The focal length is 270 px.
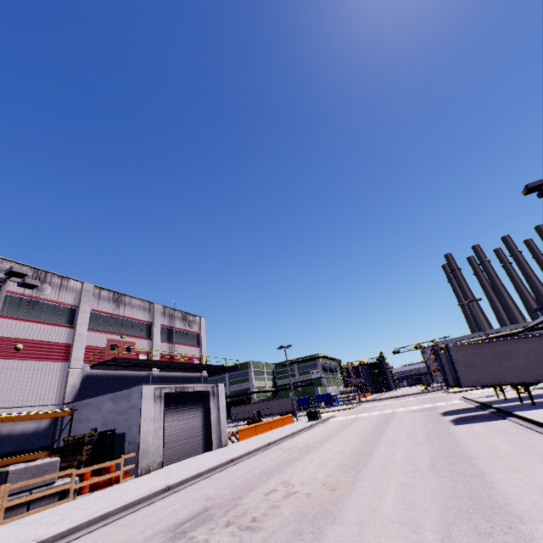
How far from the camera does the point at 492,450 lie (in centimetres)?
995

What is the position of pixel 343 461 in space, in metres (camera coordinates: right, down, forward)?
(3.21, 8.48, 12.15)

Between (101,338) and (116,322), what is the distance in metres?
2.28

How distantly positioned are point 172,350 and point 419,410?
26940 mm

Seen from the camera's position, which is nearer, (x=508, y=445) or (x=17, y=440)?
(x=508, y=445)

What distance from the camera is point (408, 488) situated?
777cm

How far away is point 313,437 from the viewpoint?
2106 centimetres

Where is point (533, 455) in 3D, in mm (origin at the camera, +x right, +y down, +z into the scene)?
(8368, 5872, 8680)

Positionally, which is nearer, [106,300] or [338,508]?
[338,508]

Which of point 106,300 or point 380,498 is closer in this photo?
point 380,498

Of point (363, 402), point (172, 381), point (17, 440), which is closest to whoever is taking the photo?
point (17, 440)

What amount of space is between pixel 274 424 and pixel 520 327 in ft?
229

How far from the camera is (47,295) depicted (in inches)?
850

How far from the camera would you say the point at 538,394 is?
20.6m

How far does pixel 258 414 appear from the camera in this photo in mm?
36969

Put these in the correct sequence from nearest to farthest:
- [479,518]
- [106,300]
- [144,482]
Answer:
[479,518], [144,482], [106,300]

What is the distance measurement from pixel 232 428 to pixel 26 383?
135 ft

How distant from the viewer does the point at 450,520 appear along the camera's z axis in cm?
566

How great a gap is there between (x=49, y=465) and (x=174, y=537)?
9075 millimetres

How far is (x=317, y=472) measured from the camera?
11.1 meters

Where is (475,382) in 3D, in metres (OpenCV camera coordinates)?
(13.26, 7.19, 17.64)

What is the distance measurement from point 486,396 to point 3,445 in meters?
38.1

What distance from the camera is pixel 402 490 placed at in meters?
7.66
